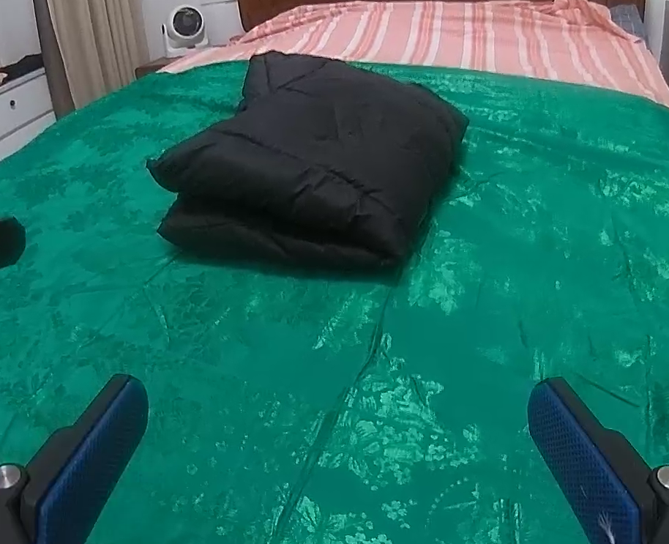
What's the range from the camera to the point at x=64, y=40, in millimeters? 1576 mm
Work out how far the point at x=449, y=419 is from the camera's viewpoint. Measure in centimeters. 29.4 cm
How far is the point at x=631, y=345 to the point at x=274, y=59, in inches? 20.3 in
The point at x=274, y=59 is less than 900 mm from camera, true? yes
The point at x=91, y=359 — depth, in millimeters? 356 mm
